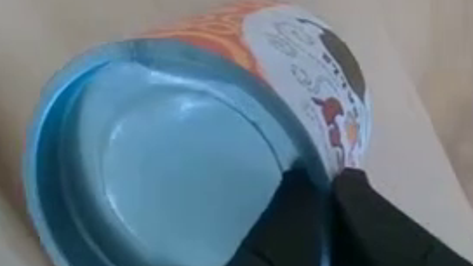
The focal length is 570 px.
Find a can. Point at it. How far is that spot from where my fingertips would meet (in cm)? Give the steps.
Where the fingertips would meet: pixel (318, 200), depth: about 10.9 cm
Can: pixel (221, 101), depth: about 11.8 cm
Forward = object depth - fingertip depth = 11.8 - 10.9 = 0.9 cm
Right of the fingertips: about -1.9 cm
Down from the fingertips: about -1.9 cm
Total distance = sqrt(forward^2 + right^2 + down^2) = sqrt(0.9^2 + (-1.9)^2 + (-1.9)^2) = 2.8 cm
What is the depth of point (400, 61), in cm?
26.5
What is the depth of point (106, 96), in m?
0.121
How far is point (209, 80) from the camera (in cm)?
11.2
